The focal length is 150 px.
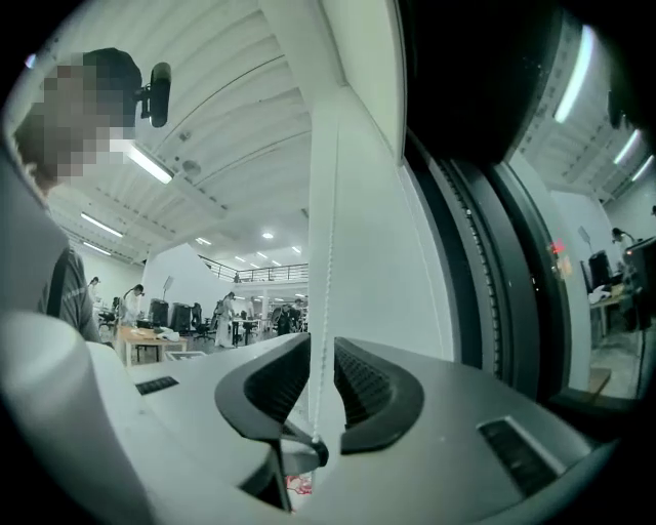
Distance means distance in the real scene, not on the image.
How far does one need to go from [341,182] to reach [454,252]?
0.27 metres

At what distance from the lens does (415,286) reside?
0.742 ft

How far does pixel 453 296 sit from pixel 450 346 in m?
0.08

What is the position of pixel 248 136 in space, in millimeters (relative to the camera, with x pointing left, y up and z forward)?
(718, 1165, 1130)

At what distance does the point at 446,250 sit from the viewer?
0.21 meters

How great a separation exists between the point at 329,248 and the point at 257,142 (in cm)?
158.2

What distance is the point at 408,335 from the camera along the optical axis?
0.20m

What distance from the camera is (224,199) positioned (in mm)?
1898

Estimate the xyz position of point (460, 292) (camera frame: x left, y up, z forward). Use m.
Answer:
(-0.200, -0.047, 0.183)

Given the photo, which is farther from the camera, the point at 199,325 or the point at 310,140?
the point at 199,325

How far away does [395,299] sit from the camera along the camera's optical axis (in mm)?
230

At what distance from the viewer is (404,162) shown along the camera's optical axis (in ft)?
0.95

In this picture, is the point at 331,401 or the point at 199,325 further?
the point at 199,325

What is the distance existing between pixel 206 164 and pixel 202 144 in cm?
27.6

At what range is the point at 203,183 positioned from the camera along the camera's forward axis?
5.100 ft

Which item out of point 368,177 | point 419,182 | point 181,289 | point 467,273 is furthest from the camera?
point 181,289

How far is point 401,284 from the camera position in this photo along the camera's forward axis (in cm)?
23.4

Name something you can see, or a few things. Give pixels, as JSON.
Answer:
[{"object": "chain", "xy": [327, 290]}]
